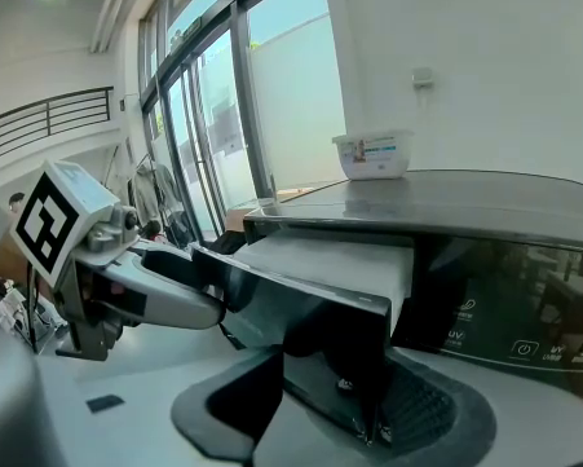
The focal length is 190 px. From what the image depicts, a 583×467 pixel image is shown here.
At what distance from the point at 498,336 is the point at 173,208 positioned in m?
3.143

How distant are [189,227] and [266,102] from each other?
207.3 centimetres

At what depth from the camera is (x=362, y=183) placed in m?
0.346

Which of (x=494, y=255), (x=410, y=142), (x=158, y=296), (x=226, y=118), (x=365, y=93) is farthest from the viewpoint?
(x=226, y=118)

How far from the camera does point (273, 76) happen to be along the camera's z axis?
4.304ft

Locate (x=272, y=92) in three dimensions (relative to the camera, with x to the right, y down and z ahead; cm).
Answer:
(-18.6, -107.4, 136.5)

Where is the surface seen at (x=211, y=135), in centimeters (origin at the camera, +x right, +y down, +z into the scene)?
(-86.3, -102.7, 196.6)

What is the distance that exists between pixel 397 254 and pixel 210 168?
233.0 cm

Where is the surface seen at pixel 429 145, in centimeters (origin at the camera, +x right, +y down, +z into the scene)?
(56.5, -39.4, 66.9)

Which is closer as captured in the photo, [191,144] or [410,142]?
[410,142]

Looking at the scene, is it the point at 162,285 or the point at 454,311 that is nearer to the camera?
the point at 454,311

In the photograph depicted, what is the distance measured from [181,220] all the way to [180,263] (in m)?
2.891

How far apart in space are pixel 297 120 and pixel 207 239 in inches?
81.08

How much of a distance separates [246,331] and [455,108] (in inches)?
38.79

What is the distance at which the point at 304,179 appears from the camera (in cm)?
144.6

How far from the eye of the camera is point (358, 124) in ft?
2.669

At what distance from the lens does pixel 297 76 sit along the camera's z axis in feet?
3.904

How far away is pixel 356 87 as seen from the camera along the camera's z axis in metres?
0.755

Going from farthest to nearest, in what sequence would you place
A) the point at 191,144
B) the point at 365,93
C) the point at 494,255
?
the point at 191,144
the point at 365,93
the point at 494,255

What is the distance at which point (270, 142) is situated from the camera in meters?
1.534

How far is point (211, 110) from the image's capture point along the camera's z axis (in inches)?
73.18

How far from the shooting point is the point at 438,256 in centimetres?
9.5

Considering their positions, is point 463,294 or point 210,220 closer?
point 463,294
